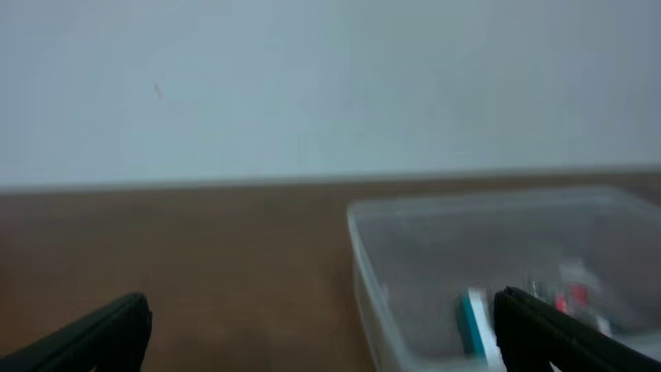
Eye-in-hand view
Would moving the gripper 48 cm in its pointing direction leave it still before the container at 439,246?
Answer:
no
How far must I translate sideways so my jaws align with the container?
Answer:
Maybe 11.8 cm to the right.
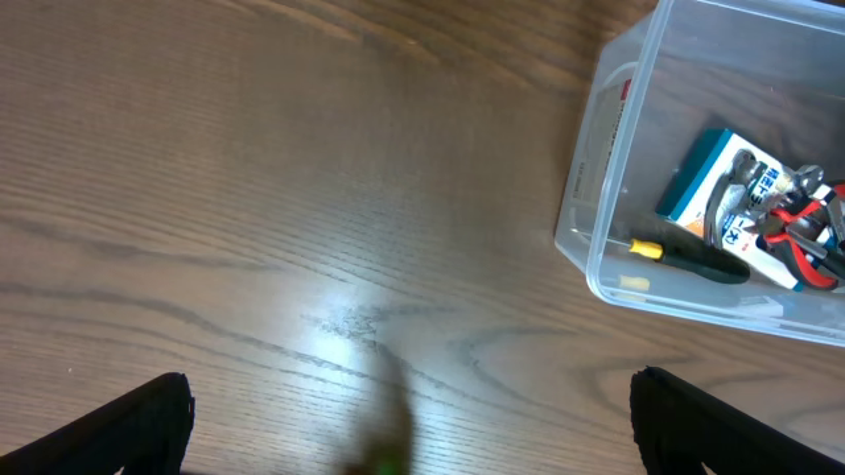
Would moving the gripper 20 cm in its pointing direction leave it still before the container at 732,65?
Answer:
yes
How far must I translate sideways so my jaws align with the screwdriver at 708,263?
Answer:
Maybe 23.2 cm to the right.
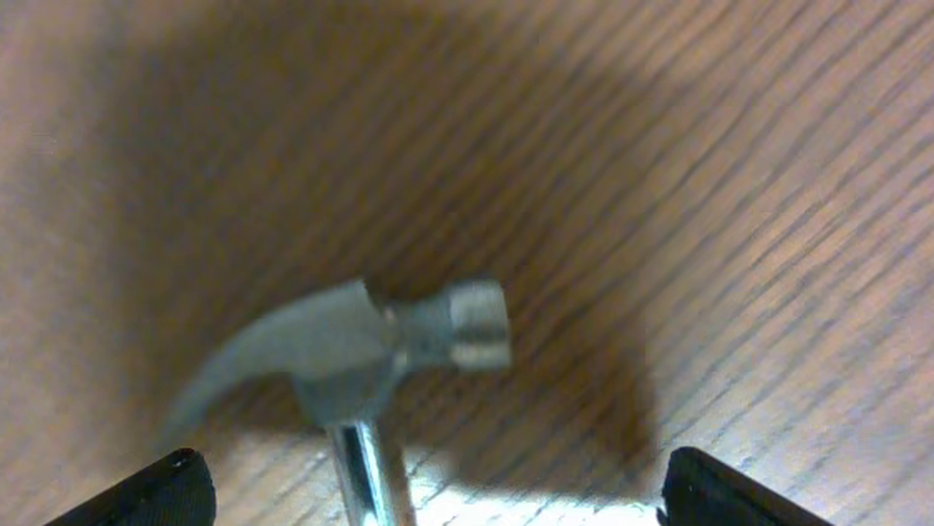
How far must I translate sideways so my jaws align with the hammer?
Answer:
Maybe 1.5 cm to the left.
